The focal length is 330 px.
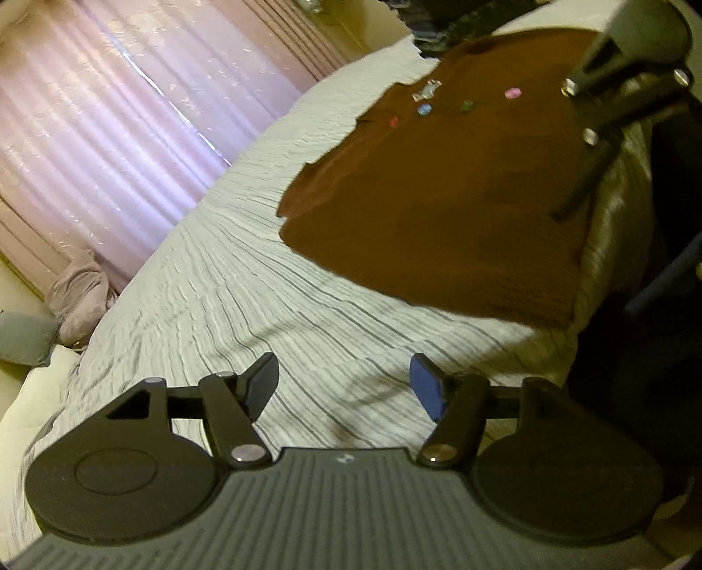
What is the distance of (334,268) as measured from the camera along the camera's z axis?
0.906ft

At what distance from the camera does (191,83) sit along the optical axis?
5.287 feet

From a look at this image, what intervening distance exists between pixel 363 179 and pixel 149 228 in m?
1.91

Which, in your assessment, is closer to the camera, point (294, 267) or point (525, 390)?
point (525, 390)

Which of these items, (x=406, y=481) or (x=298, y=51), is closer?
(x=406, y=481)

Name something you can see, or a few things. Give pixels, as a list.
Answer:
- bedspread [246,281]

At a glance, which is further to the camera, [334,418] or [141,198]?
[141,198]

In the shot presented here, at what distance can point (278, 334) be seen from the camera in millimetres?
270

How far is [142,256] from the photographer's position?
1.75 metres

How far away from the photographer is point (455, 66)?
1.319 feet

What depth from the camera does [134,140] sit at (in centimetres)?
155.2

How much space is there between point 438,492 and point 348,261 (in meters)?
0.23

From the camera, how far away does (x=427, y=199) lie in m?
0.24

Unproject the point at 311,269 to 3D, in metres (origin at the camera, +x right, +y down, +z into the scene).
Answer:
(-0.034, -0.011, 0.314)

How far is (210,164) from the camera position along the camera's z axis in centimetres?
185.0

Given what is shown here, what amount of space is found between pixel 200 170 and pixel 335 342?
6.525ft

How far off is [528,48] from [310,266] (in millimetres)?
415

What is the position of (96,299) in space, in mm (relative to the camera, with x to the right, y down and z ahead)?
(-1493, 113, 1522)
